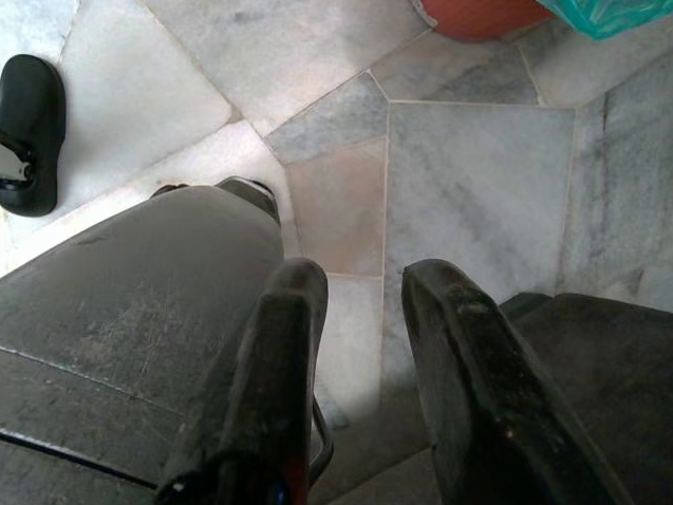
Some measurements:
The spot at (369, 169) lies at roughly 23.8 in from the camera.
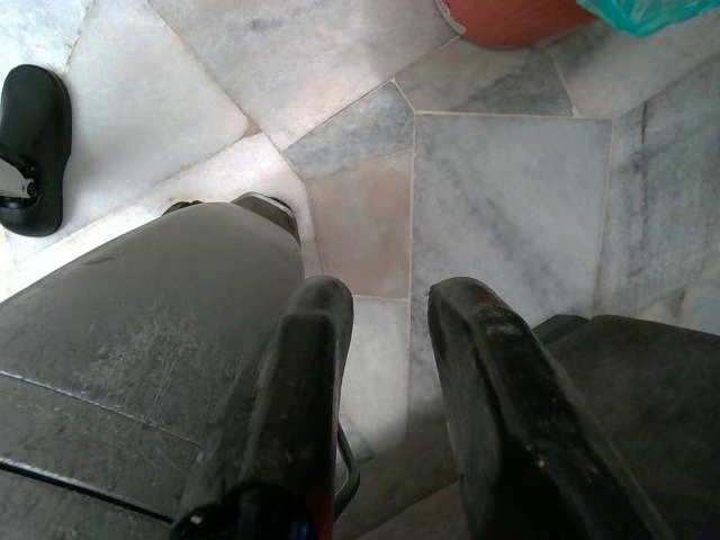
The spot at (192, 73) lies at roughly 21.5 in from the camera.
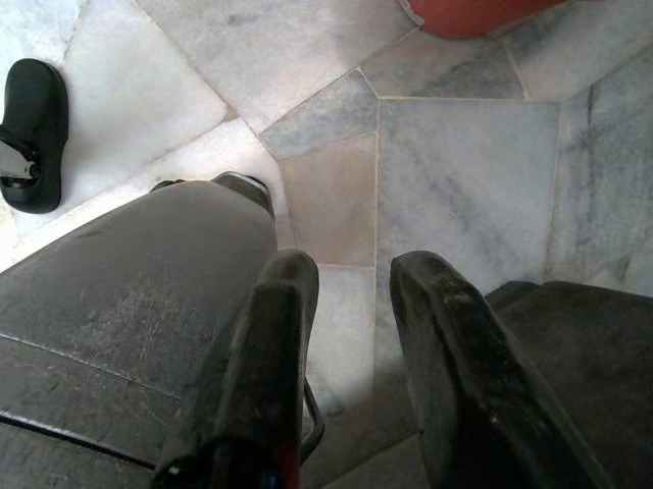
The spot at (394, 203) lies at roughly 24.6 in from the camera.
